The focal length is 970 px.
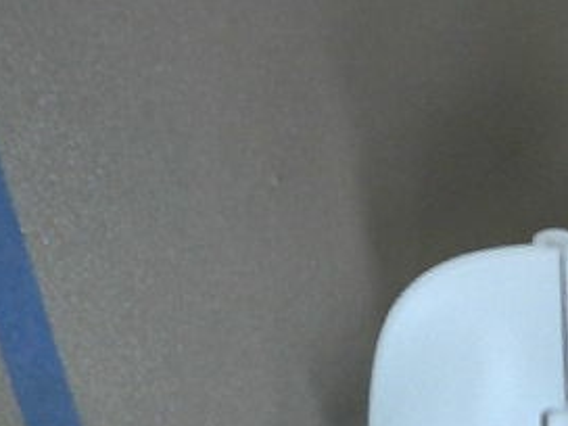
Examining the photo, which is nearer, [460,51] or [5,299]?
[460,51]

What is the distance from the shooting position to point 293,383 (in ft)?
0.525

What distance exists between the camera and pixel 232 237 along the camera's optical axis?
5.84 inches

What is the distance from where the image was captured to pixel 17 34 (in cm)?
14.2

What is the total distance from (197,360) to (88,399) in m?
0.021

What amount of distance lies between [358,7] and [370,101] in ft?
0.044

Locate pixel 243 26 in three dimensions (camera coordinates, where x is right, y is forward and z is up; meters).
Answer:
(-0.006, 0.132, 0.025)

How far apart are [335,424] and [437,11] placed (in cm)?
7.2

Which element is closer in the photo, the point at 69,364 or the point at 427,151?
the point at 427,151

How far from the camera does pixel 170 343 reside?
16.0 cm

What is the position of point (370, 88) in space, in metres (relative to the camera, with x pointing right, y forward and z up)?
(0.012, 0.133, 0.017)

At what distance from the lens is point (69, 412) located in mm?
171

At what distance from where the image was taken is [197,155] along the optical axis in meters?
0.143

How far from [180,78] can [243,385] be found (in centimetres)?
5.3

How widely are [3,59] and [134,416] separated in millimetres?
62

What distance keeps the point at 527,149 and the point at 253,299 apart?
49 mm

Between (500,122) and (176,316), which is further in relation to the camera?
(176,316)

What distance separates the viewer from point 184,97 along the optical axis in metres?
0.139

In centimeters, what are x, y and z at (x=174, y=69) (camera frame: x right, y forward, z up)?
(-1.5, 13.7, 2.0)

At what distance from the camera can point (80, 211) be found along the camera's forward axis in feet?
0.499

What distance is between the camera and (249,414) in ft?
0.540
